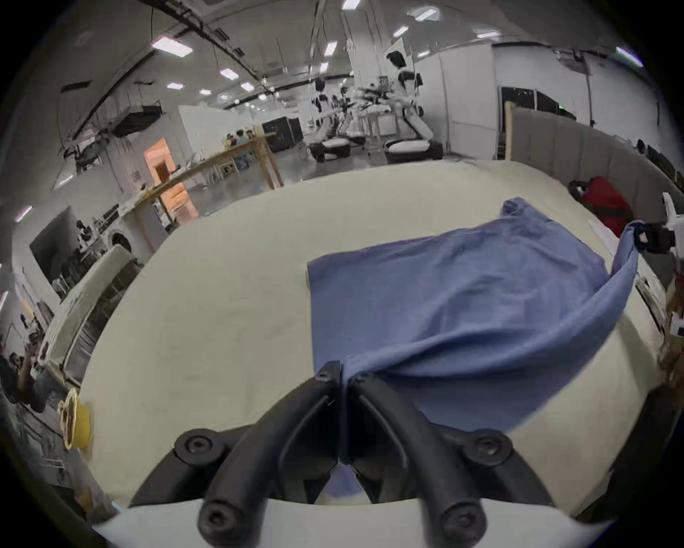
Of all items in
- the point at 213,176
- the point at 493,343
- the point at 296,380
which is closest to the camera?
the point at 493,343

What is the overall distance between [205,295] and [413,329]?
420 millimetres

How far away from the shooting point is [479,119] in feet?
5.671

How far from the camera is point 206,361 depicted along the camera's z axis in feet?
0.841

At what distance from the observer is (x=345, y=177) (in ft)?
2.618

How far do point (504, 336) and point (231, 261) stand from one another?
1.796 ft

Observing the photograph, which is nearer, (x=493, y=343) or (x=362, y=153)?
(x=493, y=343)

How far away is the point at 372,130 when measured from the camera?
341.3cm

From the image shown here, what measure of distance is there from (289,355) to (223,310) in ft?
0.595

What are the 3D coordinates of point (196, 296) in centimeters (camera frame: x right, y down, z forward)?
(-33.7, 5.0, 38.7)

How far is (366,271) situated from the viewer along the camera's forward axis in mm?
333

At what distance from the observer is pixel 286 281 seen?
0.362 meters

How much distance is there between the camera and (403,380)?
16.5 cm

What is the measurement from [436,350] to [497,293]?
0.166 meters

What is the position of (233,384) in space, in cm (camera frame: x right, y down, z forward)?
(-14.8, 15.0, 22.4)

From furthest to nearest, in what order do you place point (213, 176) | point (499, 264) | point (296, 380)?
point (213, 176), point (499, 264), point (296, 380)

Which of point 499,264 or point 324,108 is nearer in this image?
point 499,264

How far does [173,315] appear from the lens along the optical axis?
355mm

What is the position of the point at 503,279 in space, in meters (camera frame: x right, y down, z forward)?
(0.253, 0.007, 0.254)

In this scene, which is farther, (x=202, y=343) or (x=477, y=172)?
(x=477, y=172)

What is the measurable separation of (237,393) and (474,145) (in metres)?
3.349

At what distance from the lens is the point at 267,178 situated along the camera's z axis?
4.991 feet

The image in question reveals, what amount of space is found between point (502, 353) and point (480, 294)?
117 millimetres
